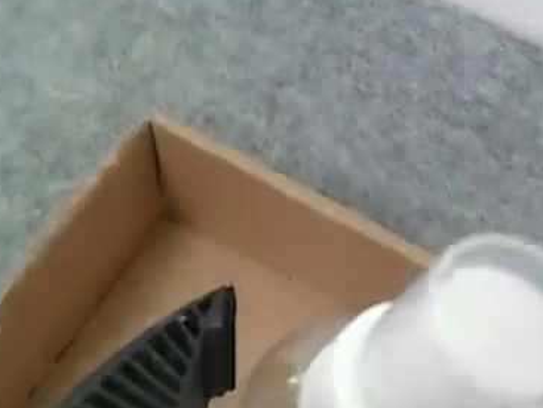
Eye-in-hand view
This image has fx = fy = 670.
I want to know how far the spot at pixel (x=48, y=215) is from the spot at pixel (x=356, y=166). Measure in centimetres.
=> Roughly 10.7 centimetres.
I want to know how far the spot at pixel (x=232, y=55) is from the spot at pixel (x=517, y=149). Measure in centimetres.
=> Roughly 11.4 centimetres.
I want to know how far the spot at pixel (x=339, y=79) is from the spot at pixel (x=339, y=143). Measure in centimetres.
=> Roughly 2.7 centimetres.
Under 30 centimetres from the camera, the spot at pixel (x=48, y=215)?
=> yes
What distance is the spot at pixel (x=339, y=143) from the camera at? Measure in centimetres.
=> That's 24.5 centimetres.
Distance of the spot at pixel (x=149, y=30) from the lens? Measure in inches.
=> Maybe 10.2 inches.
